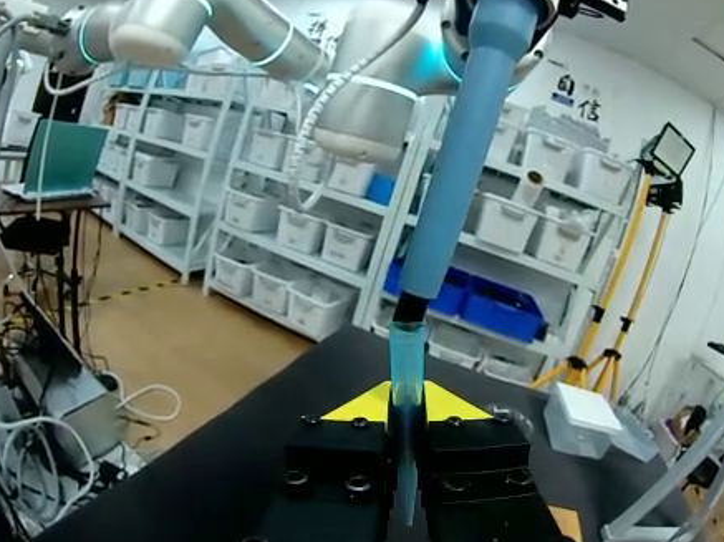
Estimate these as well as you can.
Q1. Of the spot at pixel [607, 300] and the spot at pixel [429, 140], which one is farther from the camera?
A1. My answer is the spot at pixel [429, 140].

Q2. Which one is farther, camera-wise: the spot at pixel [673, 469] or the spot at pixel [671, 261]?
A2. It would be the spot at pixel [671, 261].

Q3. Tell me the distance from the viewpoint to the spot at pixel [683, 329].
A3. Roughly 1.73 m.

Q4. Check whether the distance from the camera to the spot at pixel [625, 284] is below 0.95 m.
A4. no

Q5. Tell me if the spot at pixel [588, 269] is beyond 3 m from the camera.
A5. no

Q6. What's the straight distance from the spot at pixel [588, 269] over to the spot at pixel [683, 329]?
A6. Roughly 1.06 m.

